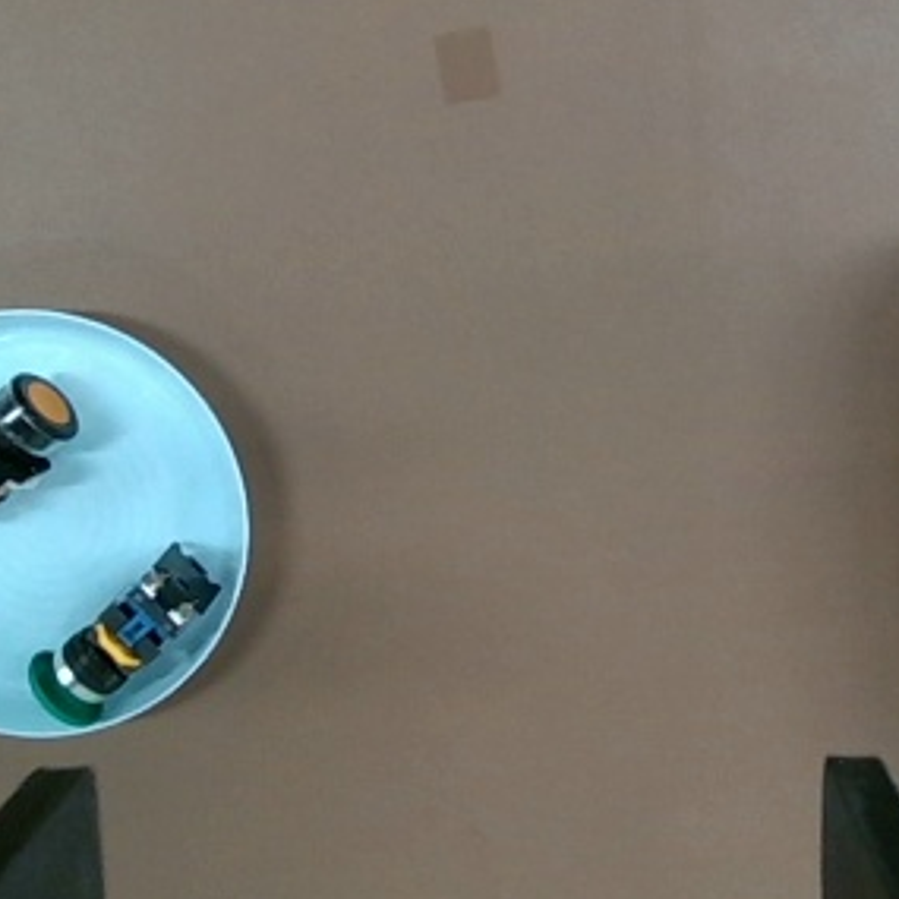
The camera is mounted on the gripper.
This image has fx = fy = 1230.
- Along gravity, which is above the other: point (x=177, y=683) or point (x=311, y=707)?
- point (x=177, y=683)
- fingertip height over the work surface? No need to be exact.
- approx. 365 mm
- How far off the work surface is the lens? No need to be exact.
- approx. 524 mm
